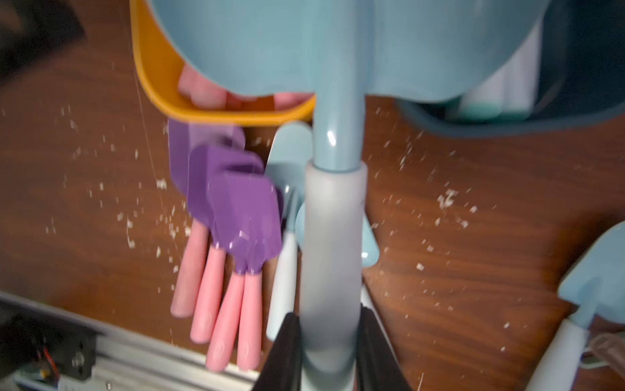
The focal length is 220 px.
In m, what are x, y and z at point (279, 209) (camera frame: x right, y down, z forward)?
(-0.035, 0.014, 0.235)

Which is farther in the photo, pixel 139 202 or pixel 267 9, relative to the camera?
pixel 139 202

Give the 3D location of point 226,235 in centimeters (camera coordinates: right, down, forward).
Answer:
(-9.2, 4.0, 24.2)

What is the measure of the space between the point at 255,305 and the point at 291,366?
8.21 inches

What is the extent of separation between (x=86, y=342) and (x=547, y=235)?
1.797 feet

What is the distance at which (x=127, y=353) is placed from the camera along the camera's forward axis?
0.29m

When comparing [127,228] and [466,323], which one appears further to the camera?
[127,228]

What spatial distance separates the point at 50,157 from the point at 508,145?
55.0 cm

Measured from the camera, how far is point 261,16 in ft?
0.21

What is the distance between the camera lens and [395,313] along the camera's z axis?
0.776 ft

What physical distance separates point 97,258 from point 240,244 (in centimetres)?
21.2

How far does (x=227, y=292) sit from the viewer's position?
256 millimetres

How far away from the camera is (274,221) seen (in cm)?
21.9

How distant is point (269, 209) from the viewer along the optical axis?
8.57 inches

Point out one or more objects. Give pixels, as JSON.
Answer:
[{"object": "held shovel", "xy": [332, 220]}]

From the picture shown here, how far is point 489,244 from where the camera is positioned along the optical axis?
223 mm

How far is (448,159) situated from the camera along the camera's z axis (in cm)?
22.8

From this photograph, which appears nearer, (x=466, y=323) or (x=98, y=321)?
(x=466, y=323)
